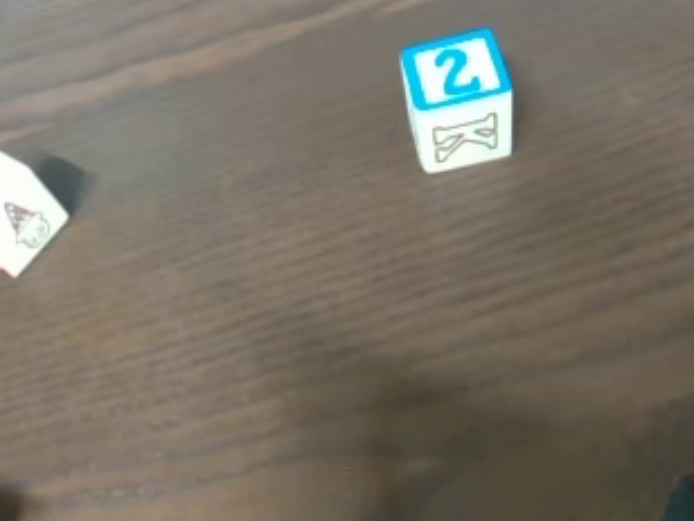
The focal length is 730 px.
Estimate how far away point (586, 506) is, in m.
0.178
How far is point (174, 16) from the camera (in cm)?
32.1
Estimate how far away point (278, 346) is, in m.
0.221
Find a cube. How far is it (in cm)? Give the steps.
Pixel: (456, 77)
Opposite edges: (447, 38), (472, 164)
Size in the image = √((472 - 447)² + (164 - 38)²) = 128 px
Real size ≈ 4.0 cm
Depth = focal length × real size / size in the image = 730 × 4.0 / 128 = 22.8 cm
